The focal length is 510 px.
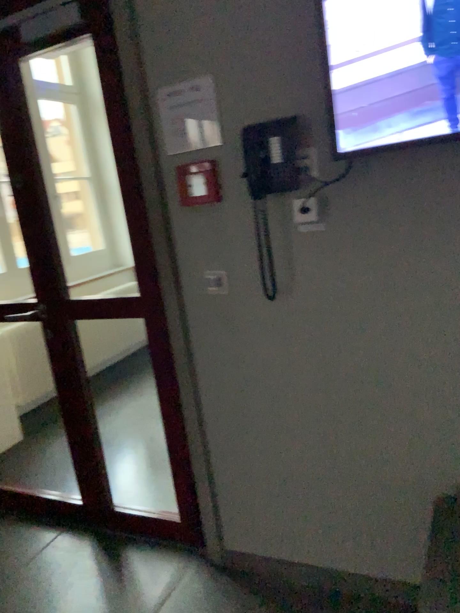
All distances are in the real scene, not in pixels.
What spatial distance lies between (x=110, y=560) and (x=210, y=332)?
1.12 meters

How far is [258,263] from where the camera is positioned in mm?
1687

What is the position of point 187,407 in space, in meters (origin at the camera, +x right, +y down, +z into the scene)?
(-0.16, 0.41, 1.95)

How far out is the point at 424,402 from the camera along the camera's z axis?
156 centimetres

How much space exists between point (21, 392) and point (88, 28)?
2795mm

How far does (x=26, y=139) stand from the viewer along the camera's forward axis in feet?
6.89

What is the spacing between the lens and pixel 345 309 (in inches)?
63.1

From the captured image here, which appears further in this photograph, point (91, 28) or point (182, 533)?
point (182, 533)

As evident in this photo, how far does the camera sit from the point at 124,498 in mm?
2611

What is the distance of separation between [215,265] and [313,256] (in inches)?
13.8

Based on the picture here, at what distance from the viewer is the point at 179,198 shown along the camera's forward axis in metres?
1.76

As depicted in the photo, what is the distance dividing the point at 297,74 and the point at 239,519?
1599 mm

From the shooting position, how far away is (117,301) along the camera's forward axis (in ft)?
6.71

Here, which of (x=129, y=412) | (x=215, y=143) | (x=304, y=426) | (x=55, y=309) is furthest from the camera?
(x=129, y=412)

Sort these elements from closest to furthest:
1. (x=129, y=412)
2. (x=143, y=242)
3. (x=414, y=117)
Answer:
(x=414, y=117), (x=143, y=242), (x=129, y=412)

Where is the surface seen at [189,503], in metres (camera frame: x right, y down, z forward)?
(-0.16, 0.84, 2.11)

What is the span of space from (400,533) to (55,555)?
4.84 feet

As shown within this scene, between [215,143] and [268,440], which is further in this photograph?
[268,440]

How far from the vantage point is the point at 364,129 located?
54.6 inches

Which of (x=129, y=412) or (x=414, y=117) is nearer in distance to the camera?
(x=414, y=117)

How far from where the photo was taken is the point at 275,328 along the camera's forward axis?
173cm

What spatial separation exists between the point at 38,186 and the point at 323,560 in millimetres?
1845

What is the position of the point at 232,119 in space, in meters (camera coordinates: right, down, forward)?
(0.01, -0.57, 1.61)
